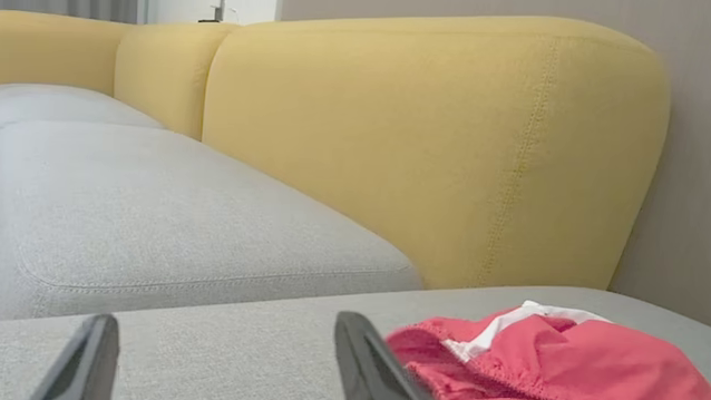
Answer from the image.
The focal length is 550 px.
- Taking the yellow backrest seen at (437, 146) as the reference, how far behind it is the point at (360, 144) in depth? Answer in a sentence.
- Compared with the yellow backrest seen at (437, 146), the point at (360, 144) is farther from the lens by 5.7 inches.
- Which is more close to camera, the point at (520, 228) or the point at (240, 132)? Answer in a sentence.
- Checking the point at (520, 228) against the point at (240, 132), the one with less depth is the point at (520, 228).
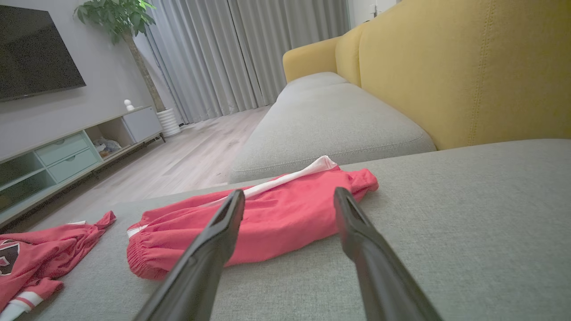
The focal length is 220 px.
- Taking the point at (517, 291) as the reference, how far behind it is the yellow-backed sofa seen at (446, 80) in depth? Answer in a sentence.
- Compared with the point at (517, 291), the yellow-backed sofa seen at (446, 80) is farther from the lens by 13.1 inches.
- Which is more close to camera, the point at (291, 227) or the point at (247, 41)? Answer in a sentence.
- Checking the point at (291, 227) against the point at (247, 41), the one with less depth is the point at (291, 227).
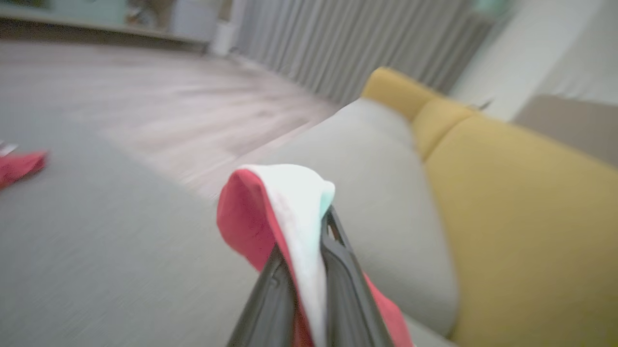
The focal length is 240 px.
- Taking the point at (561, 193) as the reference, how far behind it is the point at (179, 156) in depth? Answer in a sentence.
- Compared with the point at (561, 193), the point at (179, 156) is farther from the lens by 24.1 inches.
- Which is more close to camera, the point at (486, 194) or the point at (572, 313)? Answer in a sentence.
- Checking the point at (486, 194) against the point at (572, 313), the one with less depth is the point at (572, 313).
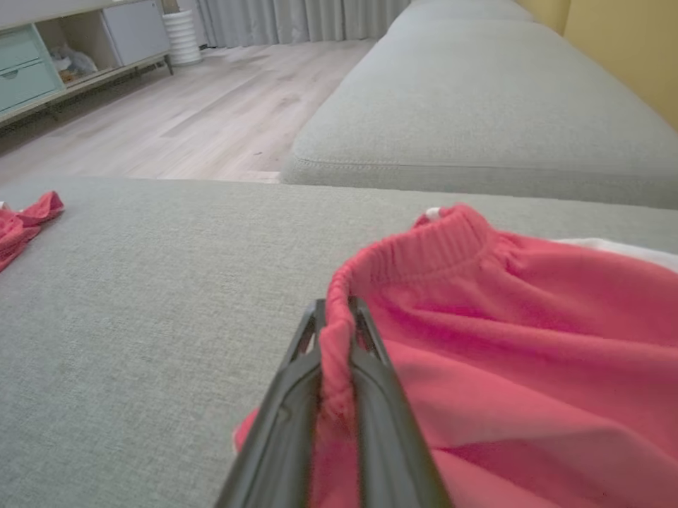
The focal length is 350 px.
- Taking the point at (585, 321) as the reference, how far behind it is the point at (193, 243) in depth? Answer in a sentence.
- Compared with the point at (585, 321), the point at (193, 243) is farther from the lens by 4.3 inches.
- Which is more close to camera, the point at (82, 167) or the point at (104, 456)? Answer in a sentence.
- Checking the point at (82, 167) against the point at (104, 456), the one with less depth is the point at (104, 456).
